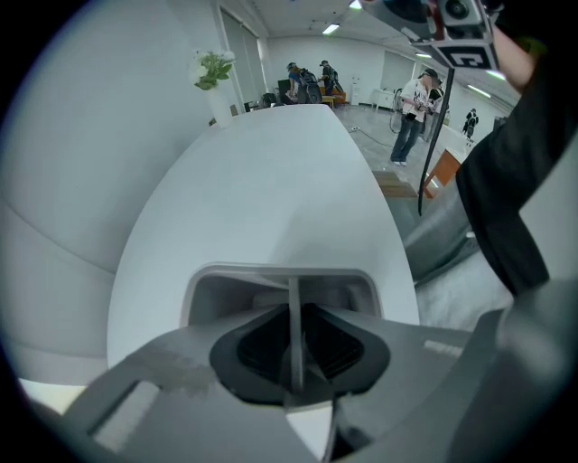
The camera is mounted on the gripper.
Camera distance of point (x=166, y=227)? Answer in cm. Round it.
About 23 cm.
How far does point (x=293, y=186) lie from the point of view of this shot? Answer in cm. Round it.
About 22 cm.
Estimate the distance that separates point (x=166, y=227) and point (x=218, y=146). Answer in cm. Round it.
About 30 cm.
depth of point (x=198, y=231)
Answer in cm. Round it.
About 21 cm.
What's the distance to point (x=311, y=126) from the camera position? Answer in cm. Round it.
About 35 cm.
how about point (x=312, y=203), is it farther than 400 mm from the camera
No.
